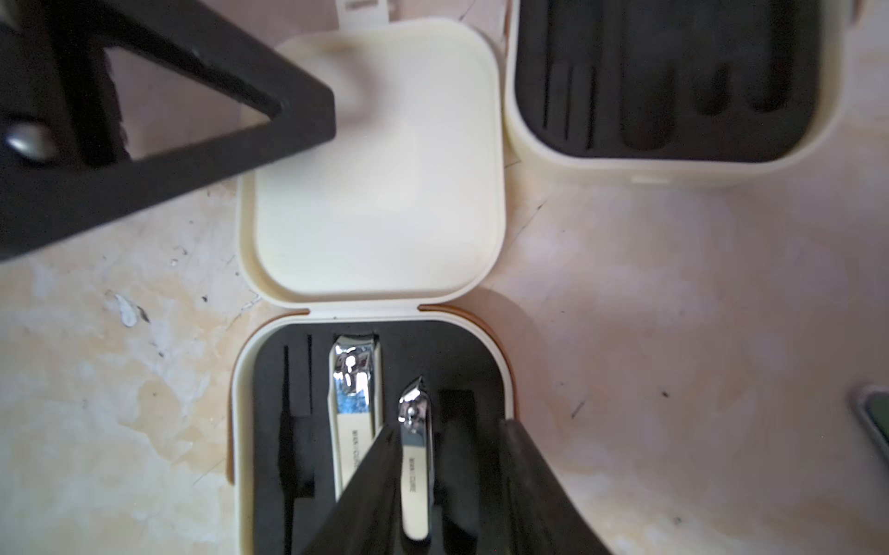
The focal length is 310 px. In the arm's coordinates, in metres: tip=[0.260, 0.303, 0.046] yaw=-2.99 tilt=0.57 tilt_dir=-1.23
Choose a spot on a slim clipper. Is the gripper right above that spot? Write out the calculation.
Slim clipper: pixel (416, 456)
Where the gripper would land: (453, 422)
Gap right in the picture ≈ -0.014 m
Gap up in the picture ≈ -0.011 m
Picture right, in the arm's axes = (cos(yaw), sin(yaw)) = (cos(-2.99), sin(-2.99)) = (-0.989, -0.151)
Picture up, in the arm's axes = (-sin(yaw), cos(yaw)) = (0.151, -0.989)
Move = gap right × picture right + gap up × picture up = -0.014 × (-0.989, -0.151) + (-0.011) × (0.151, -0.989) = (0.012, 0.013) m
Target = tip + move = (0.260, 0.303) + (0.012, 0.013) = (0.272, 0.316) m
Length of the move = √(0.012² + 0.013²) = 0.018 m
Lined up (within 0.02 m)? 0.018 < 0.02, so yes
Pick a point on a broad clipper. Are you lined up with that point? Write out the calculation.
Broad clipper: pixel (353, 384)
Where the gripper would land: (453, 422)
Gap right in the picture ≈ -0.038 m
Gap up in the picture ≈ 0.013 m
Picture right, in the arm's axes = (cos(yaw), sin(yaw)) = (cos(-2.99), sin(-2.99)) = (-0.989, -0.151)
Picture up, in the arm's axes = (-sin(yaw), cos(yaw)) = (0.151, -0.989)
Move = gap right × picture right + gap up × picture up = -0.038 × (-0.989, -0.151) + 0.013 × (0.151, -0.989) = (0.040, -0.007) m
Target = tip + move = (0.260, 0.303) + (0.040, -0.007) = (0.300, 0.296) m
Length of the move = √(0.040² + (-0.007)²) = 0.041 m
Lined up (within 0.02 m)? 0.041 ≥ 0.02, so no
